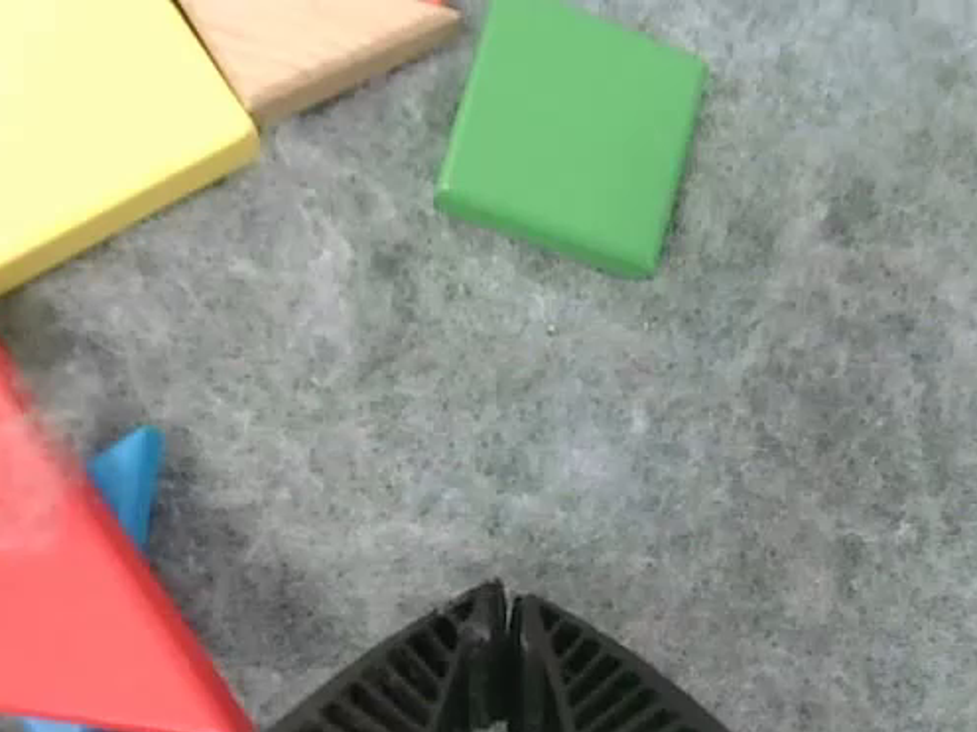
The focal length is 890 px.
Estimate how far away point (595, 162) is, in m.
0.13
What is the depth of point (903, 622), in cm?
14.6
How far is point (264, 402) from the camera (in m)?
0.13
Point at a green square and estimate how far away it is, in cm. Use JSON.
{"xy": [572, 130], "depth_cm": 13.2}
